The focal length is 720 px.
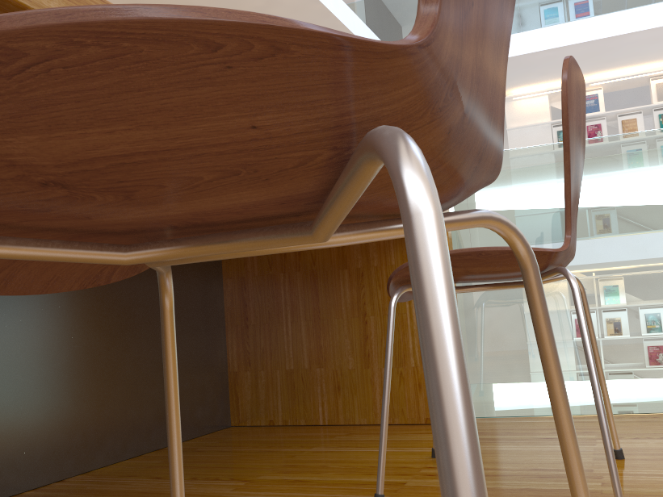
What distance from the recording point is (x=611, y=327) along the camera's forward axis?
1.99 m

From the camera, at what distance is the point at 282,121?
0.25 metres

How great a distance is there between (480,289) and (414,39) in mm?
1071

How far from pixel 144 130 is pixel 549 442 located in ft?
5.08

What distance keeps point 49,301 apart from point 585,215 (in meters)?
1.43

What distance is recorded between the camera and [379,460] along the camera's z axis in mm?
1159

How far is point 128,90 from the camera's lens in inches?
9.2

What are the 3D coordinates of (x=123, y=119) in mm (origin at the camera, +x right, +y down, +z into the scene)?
(-71, -45, 245)

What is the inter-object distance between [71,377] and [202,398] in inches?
22.0

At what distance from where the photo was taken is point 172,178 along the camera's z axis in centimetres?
29

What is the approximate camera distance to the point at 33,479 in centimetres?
144

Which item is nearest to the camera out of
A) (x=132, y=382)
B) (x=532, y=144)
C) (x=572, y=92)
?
(x=572, y=92)

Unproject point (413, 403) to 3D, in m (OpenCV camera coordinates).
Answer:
(0.23, 0.44, 2.01)

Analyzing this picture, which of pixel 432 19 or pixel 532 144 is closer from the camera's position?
pixel 432 19

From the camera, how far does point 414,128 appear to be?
0.98 ft

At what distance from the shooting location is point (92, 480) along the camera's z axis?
1501 mm

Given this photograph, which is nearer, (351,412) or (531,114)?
(351,412)

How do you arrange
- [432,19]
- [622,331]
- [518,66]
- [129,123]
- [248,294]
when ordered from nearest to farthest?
[129,123], [432,19], [622,331], [248,294], [518,66]

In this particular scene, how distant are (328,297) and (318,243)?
5.71ft

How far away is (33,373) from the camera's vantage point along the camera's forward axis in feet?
4.84

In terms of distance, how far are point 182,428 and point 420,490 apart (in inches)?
36.5

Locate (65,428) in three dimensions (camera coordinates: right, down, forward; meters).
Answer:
(-0.58, 0.39, 1.54)

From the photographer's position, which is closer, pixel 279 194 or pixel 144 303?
pixel 279 194
